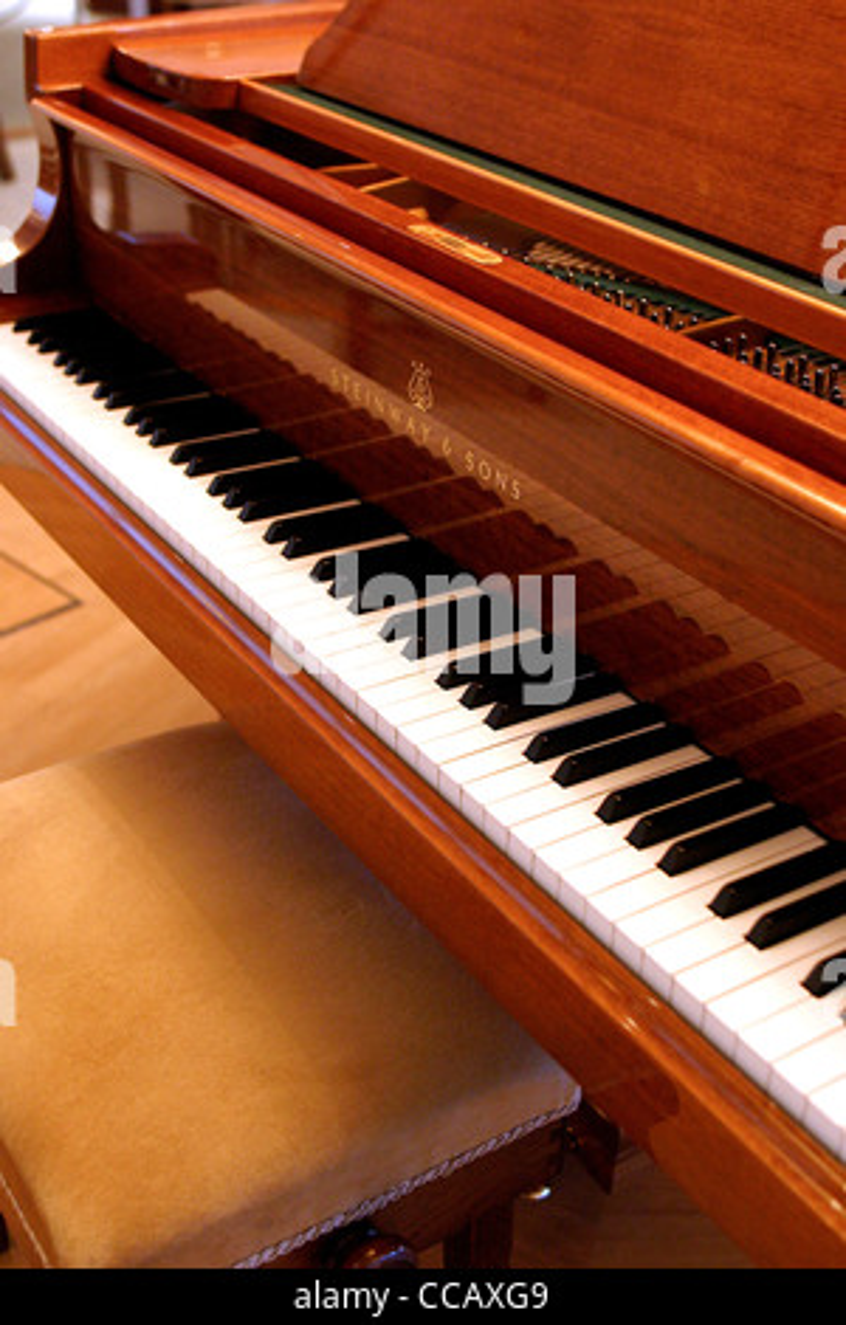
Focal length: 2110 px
Given point (x=128, y=381) and the black piano key seen at (x=728, y=838), return the one farther from the camera.
point (x=128, y=381)

Given point (x=148, y=827) and point (x=841, y=844), return the one farther from the camera.
point (x=148, y=827)

Give me the depth of point (x=193, y=999). In m, please. Roughly is fine.
1.3 m

What's the 3D distance point (x=841, y=844) to point (x=193, y=999), in m? Roughly is fine.
0.4 m

